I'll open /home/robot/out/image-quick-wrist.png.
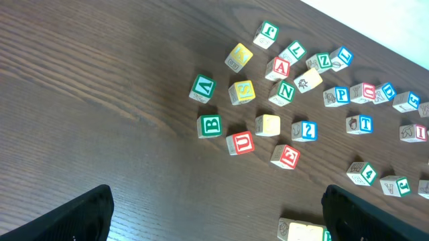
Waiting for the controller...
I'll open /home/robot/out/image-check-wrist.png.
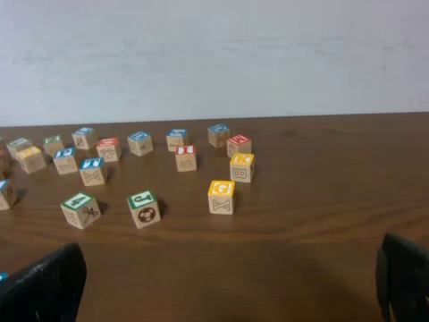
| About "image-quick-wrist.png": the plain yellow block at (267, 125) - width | 3.8 centimeters |
